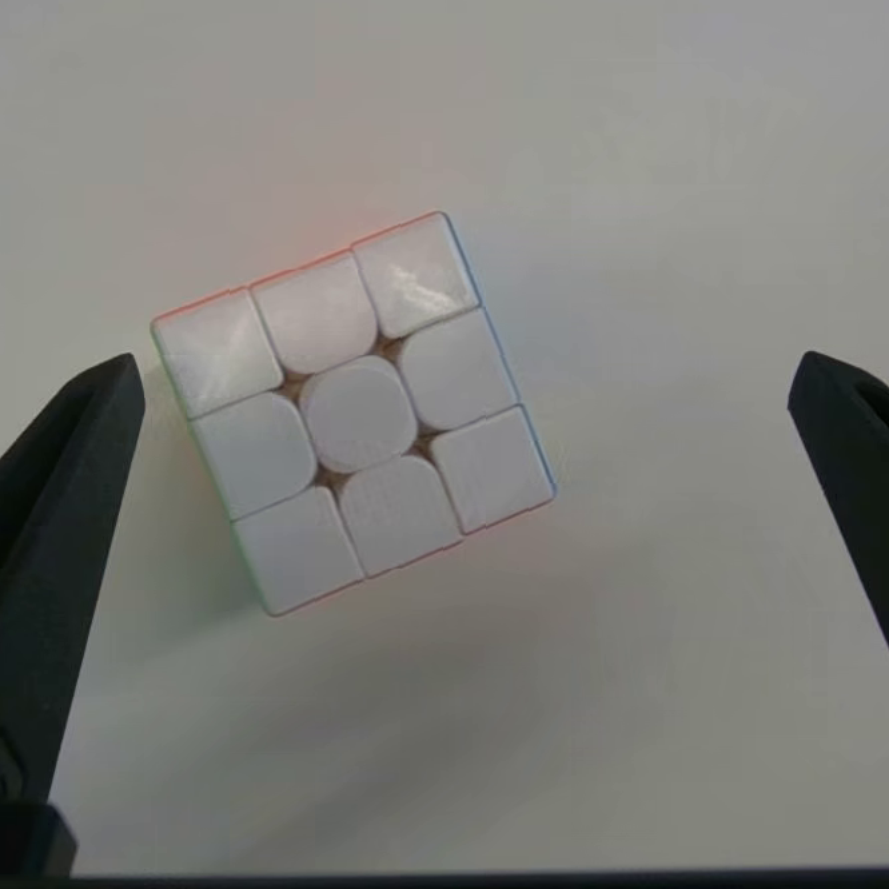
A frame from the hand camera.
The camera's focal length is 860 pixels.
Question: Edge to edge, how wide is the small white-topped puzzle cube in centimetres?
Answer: 5.5 cm

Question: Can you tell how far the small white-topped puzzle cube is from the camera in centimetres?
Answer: 15.1 cm

